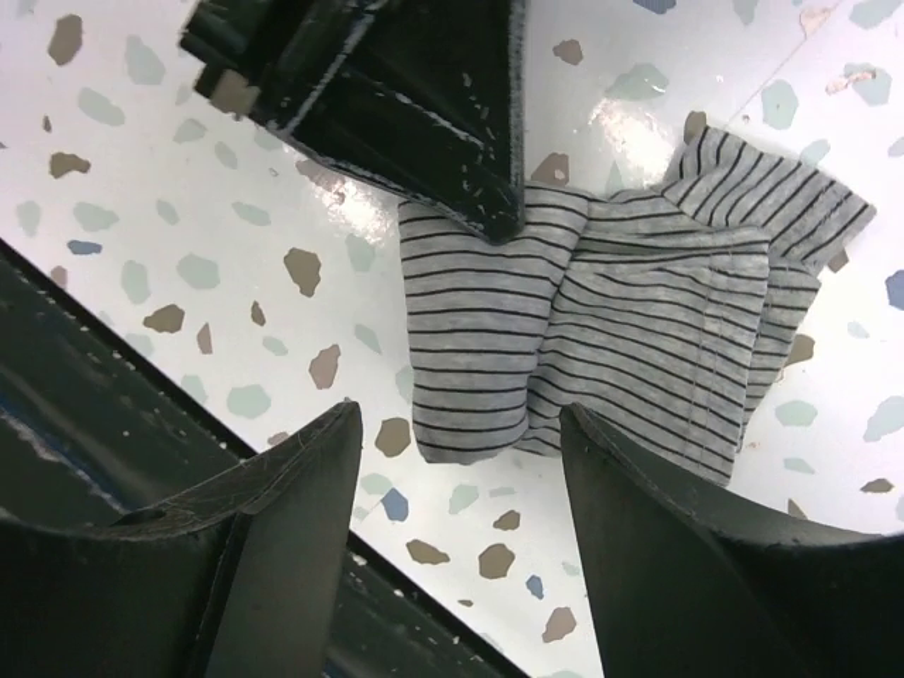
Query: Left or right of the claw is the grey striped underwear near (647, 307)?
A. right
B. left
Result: A. right
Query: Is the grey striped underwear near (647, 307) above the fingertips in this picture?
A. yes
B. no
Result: A. yes
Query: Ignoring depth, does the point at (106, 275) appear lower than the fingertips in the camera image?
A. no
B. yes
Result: A. no
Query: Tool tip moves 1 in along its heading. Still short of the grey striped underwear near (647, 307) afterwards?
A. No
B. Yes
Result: B. Yes
